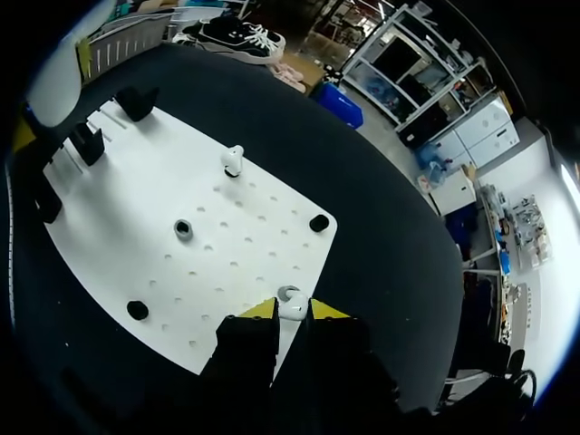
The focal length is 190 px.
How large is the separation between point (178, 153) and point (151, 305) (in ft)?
0.378

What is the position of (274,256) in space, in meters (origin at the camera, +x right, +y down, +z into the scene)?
(-0.014, 0.021, 0.133)

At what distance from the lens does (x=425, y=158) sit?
7.043ft

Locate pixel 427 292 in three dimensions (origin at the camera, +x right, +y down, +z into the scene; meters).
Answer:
(0.191, 0.093, 0.214)

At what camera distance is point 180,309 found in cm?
9.5

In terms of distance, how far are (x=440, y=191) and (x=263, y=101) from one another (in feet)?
8.485

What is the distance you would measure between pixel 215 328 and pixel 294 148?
0.178 m

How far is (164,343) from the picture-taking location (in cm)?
8.2

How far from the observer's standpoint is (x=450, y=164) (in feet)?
6.516

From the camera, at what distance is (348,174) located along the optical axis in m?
0.211

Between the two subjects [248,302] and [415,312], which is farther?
[415,312]

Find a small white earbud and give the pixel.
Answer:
[290,304]

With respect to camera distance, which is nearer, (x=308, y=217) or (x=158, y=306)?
(x=158, y=306)

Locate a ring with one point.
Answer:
(182, 228)

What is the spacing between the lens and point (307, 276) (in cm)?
13.9

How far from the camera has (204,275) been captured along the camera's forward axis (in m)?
0.109

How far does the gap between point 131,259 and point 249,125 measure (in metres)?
0.164

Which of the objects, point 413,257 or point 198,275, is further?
point 413,257

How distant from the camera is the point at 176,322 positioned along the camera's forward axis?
91mm
